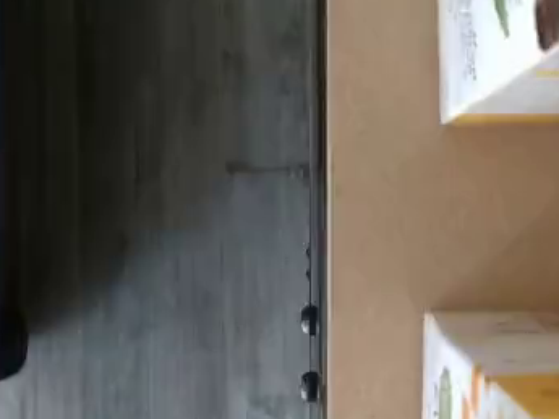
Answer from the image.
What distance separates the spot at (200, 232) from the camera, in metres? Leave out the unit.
0.976

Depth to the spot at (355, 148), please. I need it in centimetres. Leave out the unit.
25.3

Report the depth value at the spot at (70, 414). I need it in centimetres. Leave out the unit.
97.4

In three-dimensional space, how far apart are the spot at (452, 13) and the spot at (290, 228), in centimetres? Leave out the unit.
75.9

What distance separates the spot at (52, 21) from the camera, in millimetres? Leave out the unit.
983

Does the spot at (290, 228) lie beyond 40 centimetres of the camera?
Yes.

